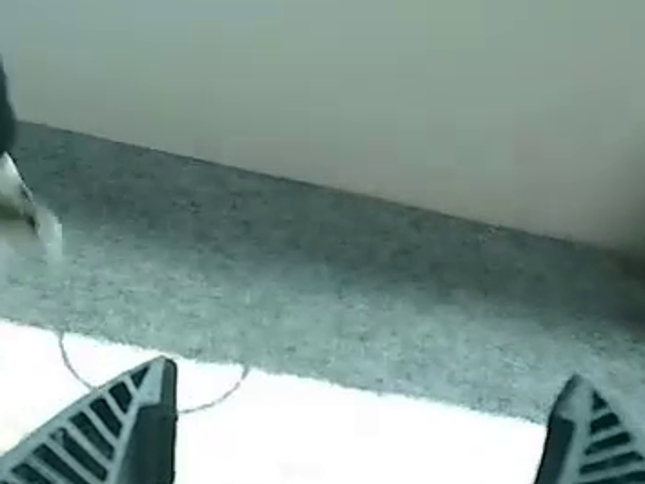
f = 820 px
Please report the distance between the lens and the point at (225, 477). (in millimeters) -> roughly 324 mm
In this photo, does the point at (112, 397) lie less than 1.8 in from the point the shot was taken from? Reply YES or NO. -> NO
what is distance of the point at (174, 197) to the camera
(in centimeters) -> roughly 47.2 cm
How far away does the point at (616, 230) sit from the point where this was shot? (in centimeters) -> roughly 56.2 cm
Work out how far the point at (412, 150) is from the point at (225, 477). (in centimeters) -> roughly 26.7 cm
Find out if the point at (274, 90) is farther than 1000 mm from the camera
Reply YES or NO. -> NO
